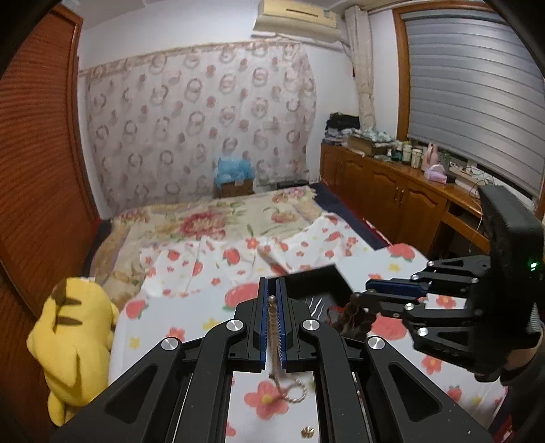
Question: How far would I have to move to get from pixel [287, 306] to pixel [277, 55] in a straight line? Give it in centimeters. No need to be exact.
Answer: Just about 226 centimeters.

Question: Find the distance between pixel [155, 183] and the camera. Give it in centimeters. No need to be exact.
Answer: It's about 179 centimeters away.

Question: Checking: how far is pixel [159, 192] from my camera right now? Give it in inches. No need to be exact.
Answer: About 73 inches from the camera.

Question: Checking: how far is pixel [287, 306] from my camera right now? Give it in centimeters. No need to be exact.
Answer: 9 centimeters, roughly.

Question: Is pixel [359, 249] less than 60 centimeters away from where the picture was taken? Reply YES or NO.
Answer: NO

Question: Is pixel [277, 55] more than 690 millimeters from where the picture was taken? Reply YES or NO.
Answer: YES

